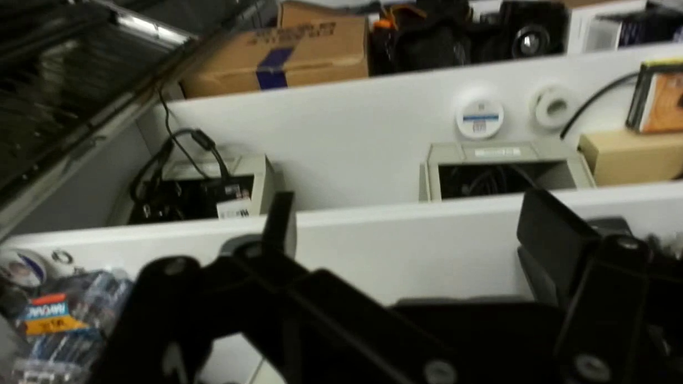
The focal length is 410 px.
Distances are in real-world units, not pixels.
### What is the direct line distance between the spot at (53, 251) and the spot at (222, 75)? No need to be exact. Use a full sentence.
In the real scene, the spot at (53, 251) and the spot at (222, 75) are separated by 44 centimetres, point to point.

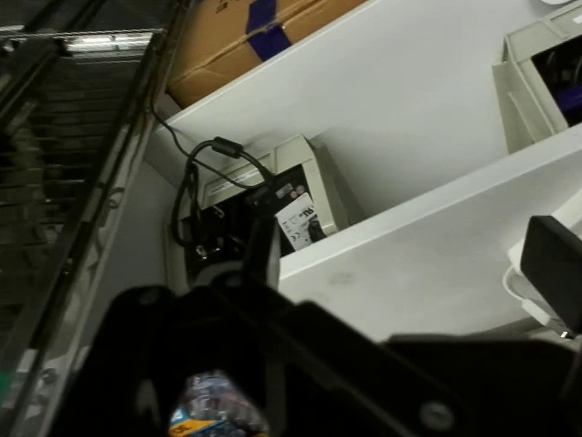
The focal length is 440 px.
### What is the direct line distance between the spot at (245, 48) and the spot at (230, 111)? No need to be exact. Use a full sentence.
In the real scene, the spot at (245, 48) and the spot at (230, 111) are separated by 11 centimetres, point to point.

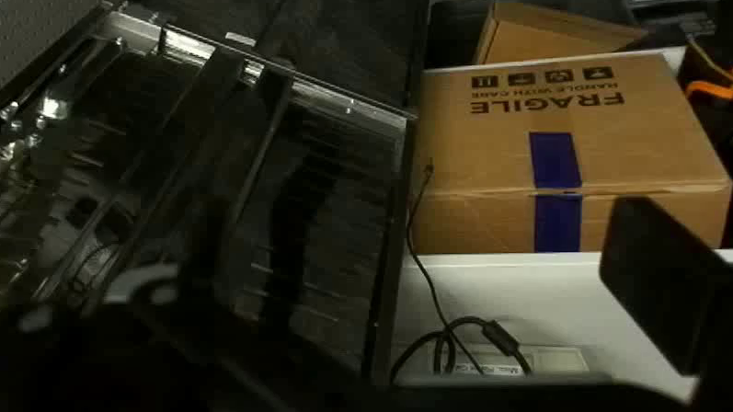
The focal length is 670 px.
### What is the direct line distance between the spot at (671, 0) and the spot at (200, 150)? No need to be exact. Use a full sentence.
In the real scene, the spot at (671, 0) and the spot at (200, 150) are separated by 134 centimetres, point to point.

